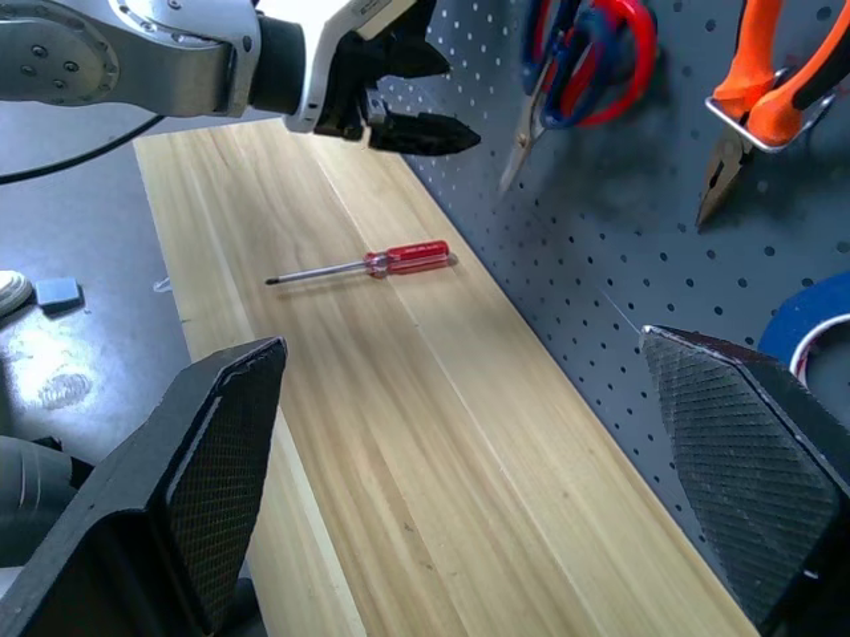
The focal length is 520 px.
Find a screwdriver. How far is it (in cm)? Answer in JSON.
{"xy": [405, 259], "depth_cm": 52.5}
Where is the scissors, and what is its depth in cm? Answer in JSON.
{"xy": [579, 40], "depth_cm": 30.3}
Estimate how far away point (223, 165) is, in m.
0.592
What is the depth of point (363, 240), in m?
0.541
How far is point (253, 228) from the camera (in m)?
0.527
